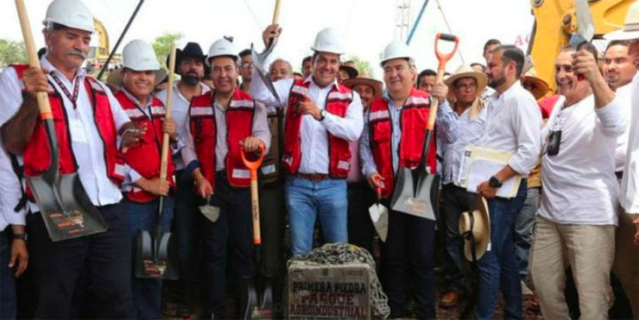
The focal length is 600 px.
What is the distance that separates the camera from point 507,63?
4238 millimetres

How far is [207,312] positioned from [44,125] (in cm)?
215

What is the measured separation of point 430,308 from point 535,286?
1.00m

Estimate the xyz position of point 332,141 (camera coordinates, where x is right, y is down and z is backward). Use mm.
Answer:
(102, -140, -4641)

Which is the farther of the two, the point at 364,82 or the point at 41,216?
the point at 364,82

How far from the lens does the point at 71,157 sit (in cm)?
327

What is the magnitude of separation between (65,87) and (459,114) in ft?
10.6

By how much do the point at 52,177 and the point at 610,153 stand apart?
3212 mm

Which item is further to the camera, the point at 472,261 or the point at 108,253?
the point at 472,261

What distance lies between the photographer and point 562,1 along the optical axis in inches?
285

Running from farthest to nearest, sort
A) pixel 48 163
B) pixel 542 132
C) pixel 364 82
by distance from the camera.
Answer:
pixel 364 82, pixel 542 132, pixel 48 163

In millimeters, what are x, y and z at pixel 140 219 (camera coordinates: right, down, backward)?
(-1242, 413, -4148)

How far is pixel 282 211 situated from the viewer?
507 centimetres

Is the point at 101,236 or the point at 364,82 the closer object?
the point at 101,236

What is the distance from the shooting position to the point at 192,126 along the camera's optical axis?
466cm

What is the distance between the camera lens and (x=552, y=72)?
288 inches

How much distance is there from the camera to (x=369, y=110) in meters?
4.91

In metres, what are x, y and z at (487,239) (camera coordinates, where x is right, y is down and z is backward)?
(1.19, 0.56, -4.22)

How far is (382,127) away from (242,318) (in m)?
1.82

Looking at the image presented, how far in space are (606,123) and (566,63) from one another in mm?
587

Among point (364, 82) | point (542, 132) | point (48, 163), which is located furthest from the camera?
point (364, 82)

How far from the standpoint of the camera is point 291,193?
4641mm

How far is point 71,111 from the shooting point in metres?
3.31
